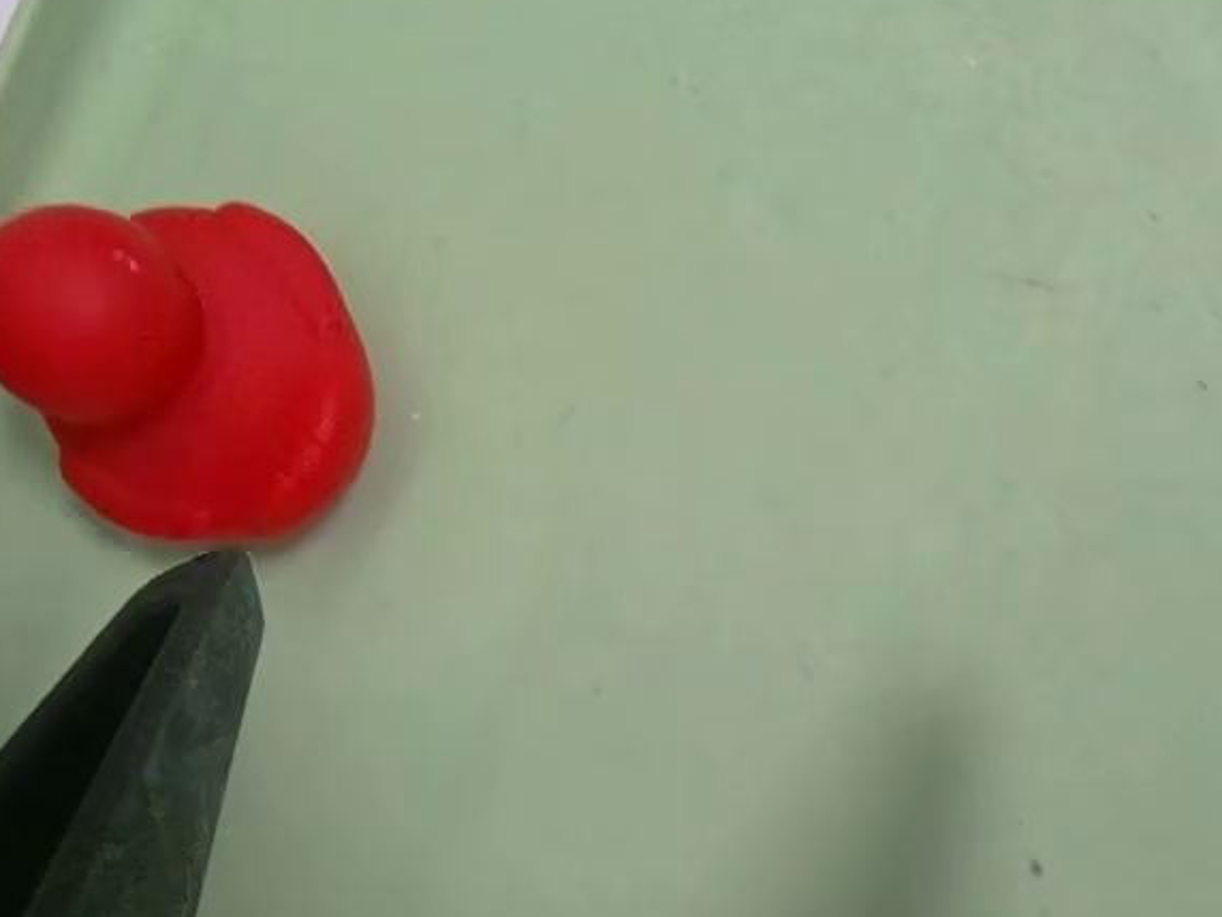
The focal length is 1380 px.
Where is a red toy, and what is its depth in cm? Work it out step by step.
Location: (159, 323)
Edge pixels: (166, 209), (169, 538)
Size in pixels = √((169 - 166)² + (538 - 209)²) = 329 px
True size ≈ 4.4 cm
Distance from the camera = focal length · true size / size in pixels = 1380 · 4.4 / 329 = 18.5 cm
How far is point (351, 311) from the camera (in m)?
0.199
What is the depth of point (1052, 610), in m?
0.186
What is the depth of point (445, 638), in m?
0.198
